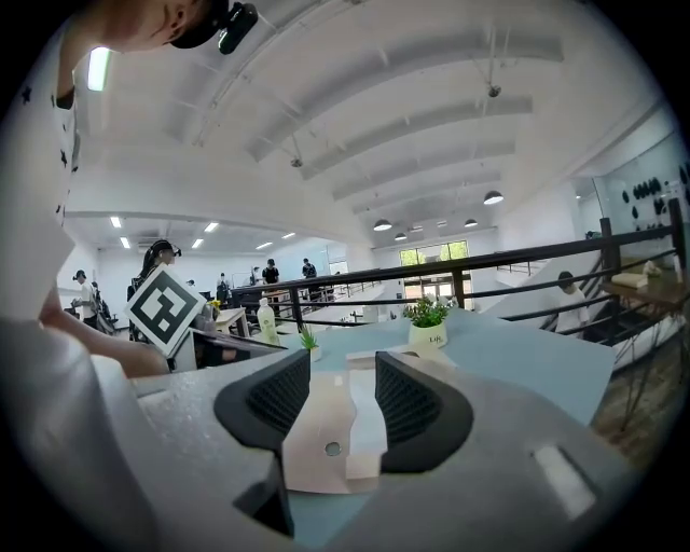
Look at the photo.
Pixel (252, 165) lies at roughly 9.3 feet from the camera.
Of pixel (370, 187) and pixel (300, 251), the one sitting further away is pixel (300, 251).
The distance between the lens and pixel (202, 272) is 17.2 feet.
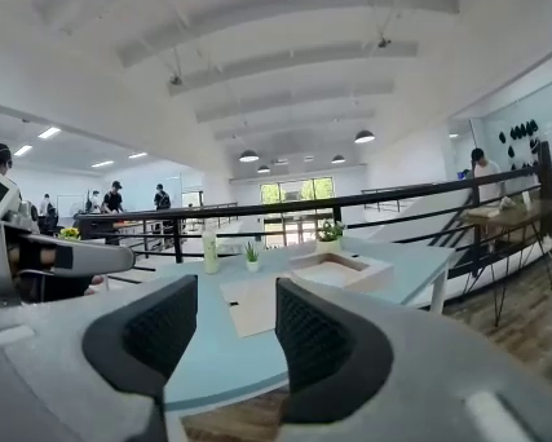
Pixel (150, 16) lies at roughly 4.5 feet from the camera.
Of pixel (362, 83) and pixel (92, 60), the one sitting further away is pixel (362, 83).
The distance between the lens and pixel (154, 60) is 7.5 feet.
